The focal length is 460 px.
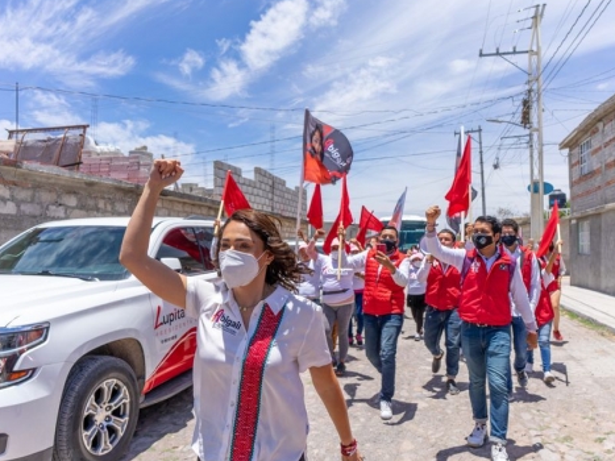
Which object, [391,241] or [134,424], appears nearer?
[134,424]

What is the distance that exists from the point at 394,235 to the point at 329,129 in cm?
228

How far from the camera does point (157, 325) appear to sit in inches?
159

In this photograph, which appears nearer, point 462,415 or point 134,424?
point 134,424

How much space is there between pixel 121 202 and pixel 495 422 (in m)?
8.15

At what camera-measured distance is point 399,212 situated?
19.2 feet

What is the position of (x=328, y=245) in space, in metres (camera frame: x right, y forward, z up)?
(0.32, 7.09, -0.24)

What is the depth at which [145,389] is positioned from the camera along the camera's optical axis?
389cm

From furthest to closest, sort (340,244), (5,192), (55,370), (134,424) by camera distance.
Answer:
(5,192) → (340,244) → (134,424) → (55,370)

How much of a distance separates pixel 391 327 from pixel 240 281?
3.24 metres

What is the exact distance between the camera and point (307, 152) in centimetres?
628

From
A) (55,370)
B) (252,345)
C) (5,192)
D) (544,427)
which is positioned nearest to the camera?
(252,345)

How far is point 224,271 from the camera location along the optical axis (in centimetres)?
187

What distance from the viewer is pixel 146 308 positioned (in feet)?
12.8

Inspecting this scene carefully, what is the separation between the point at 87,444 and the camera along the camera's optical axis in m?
3.19

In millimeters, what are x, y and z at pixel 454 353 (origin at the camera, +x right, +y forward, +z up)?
(1775, 5537, -1485)

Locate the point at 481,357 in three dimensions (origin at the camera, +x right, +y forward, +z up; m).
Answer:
(1.49, 3.95, -1.09)

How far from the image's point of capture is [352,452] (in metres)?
1.92

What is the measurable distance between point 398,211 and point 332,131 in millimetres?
1682

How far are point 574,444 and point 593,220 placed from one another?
14.9 metres

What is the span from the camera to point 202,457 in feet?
5.79

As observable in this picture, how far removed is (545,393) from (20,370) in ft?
17.4
